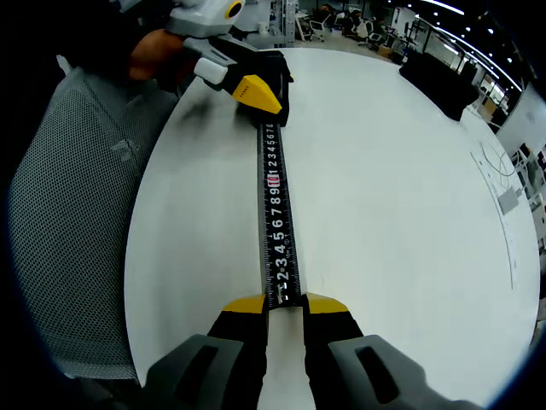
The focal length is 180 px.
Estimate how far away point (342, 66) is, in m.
0.313
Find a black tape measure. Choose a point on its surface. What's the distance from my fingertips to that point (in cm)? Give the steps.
Where the fingertips would meet: at (285, 292), depth ≈ 12.5 cm
Black tape measure: at (279, 258), depth ≈ 12.6 cm
Ahead = object depth - fingertip depth = 12.6 - 12.5 = 0.1 cm
Right of the fingertips ≈ -0.5 cm
Down from the fingertips ≈ -2.7 cm
Total distance = √(ahead² + right² + down²) = √(0.1² + (-0.5)² + (-2.7)²) = 2.7 cm
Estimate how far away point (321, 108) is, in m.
0.222
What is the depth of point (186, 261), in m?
0.137
